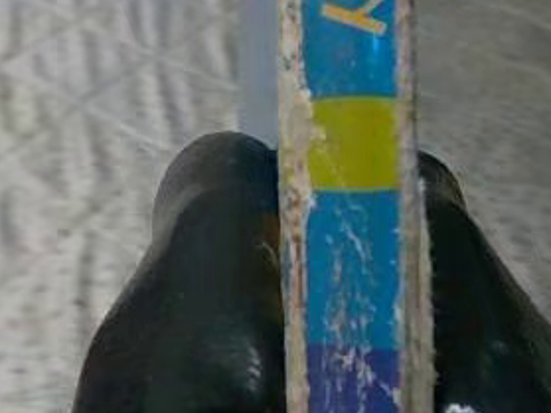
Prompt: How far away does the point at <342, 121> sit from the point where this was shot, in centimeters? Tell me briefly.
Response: The point at <342, 121> has a depth from the camera of 6.0 cm.

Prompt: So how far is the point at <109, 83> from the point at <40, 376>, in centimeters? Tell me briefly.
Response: The distance of the point at <109, 83> from the point at <40, 376> is about 28.7 cm.

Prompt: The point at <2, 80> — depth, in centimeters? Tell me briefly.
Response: Relative to the camera, the point at <2, 80> sits at a depth of 67.3 cm.

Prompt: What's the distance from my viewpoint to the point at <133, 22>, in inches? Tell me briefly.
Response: The point at <133, 22> appears at a camera distance of 29.5 in.

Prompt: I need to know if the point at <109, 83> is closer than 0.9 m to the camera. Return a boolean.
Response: true

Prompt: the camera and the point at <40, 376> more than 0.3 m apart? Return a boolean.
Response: true

